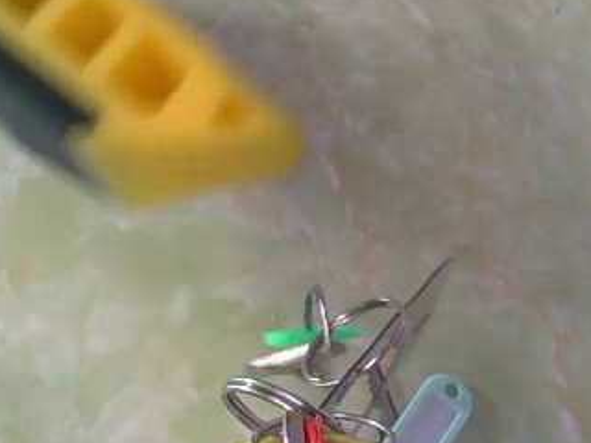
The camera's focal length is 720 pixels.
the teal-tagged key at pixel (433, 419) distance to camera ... 29.6 cm
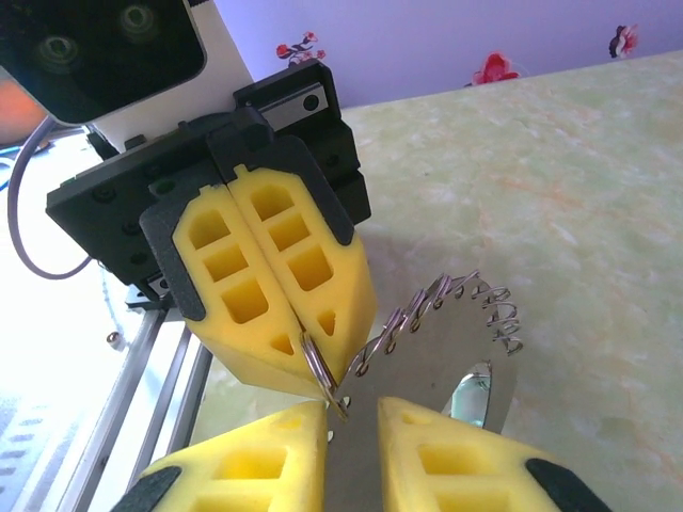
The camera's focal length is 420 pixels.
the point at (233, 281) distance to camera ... 10.9 cm
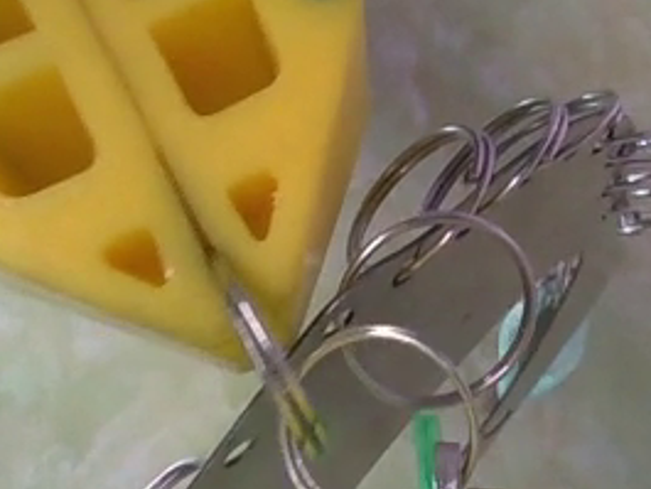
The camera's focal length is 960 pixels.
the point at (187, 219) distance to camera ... 9.3 cm
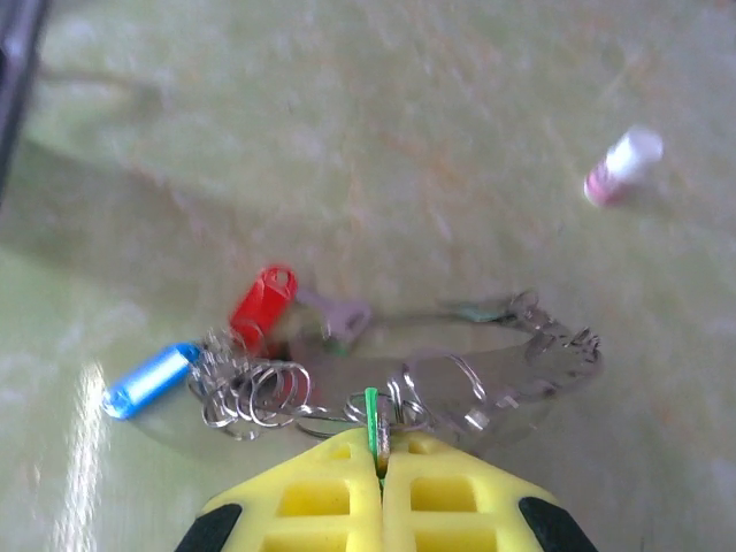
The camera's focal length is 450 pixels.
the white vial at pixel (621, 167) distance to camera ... 30.2 cm
